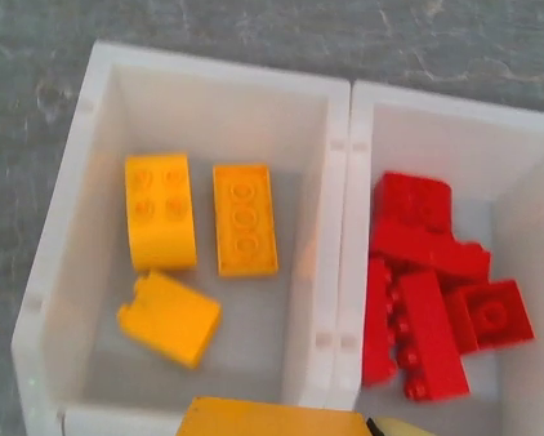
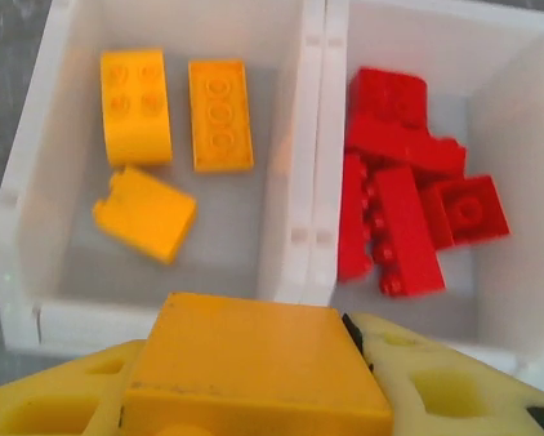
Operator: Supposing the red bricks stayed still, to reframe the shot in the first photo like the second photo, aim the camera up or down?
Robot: Down
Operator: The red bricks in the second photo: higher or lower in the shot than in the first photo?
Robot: Higher
